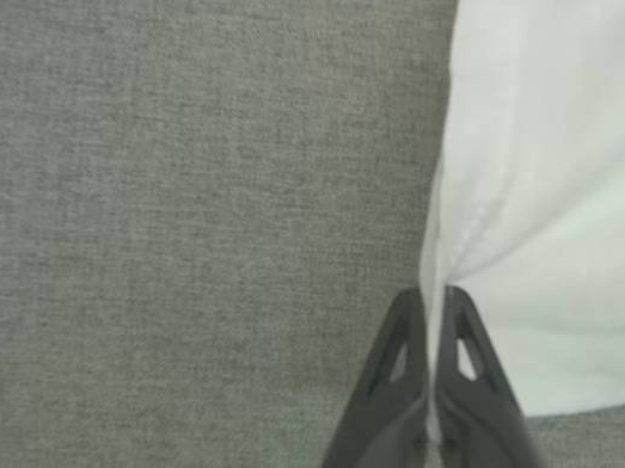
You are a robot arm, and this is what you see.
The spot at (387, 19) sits 15.2 cm from the camera.
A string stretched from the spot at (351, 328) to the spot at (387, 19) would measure 8.0 cm.
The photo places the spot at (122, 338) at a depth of 14.1 cm.
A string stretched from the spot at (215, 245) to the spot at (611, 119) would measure 9.9 cm.
